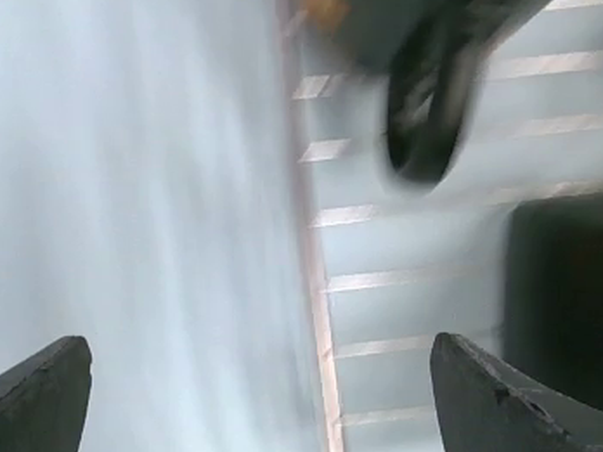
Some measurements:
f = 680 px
### Depth estimate for point (369, 432), please. Reply in plain English.
It's roughly 313 millimetres from the lens.

### Depth estimate for point (382, 215), please. Reply in plain English.
It's roughly 323 millimetres from the lens.

### Depth estimate for point (7, 212), please. Reply in plain English.
It's roughly 302 millimetres from the lens.

### Depth estimate for point (302, 302), please. Reply in plain English.
It's roughly 315 millimetres from the lens.

### Depth estimate for point (142, 160), please. Reply in plain English.
It's roughly 313 millimetres from the lens.

